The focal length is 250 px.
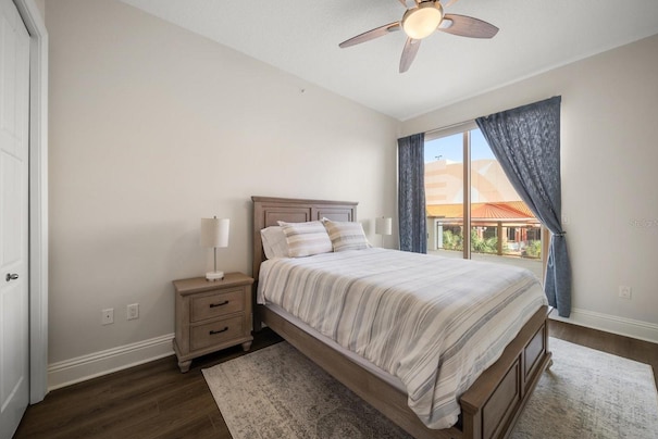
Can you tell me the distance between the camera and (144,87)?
2.00 metres

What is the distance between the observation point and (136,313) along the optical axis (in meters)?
1.92

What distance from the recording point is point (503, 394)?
1.22 meters

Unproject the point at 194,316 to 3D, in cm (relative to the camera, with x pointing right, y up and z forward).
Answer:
(-103, -74, 186)

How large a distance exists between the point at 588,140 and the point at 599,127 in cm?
14

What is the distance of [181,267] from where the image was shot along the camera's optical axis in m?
2.14

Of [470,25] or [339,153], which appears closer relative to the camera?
[470,25]

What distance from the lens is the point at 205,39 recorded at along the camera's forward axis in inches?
92.2

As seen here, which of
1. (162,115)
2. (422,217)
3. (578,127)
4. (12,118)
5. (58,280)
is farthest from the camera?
(422,217)

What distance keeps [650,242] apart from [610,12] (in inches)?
80.9

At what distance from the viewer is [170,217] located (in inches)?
82.7

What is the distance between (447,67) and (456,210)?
77.7 inches

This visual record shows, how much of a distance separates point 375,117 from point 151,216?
3.42 m

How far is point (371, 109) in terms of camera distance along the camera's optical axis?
13.0 feet

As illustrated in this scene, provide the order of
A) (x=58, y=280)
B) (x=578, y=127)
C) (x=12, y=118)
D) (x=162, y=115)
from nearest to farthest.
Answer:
(x=12, y=118) → (x=58, y=280) → (x=162, y=115) → (x=578, y=127)

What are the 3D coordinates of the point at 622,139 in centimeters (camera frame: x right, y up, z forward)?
(287, 78, 253)

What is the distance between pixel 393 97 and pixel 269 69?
1.78m

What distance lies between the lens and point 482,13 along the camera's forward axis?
83.6 inches

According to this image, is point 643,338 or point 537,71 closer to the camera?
point 643,338

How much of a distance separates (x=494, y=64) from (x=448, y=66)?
48 cm

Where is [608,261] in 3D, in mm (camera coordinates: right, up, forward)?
(2845, -429, 2607)

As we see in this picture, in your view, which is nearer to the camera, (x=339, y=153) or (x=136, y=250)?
(x=136, y=250)

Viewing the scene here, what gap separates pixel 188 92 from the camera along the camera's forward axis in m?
2.22
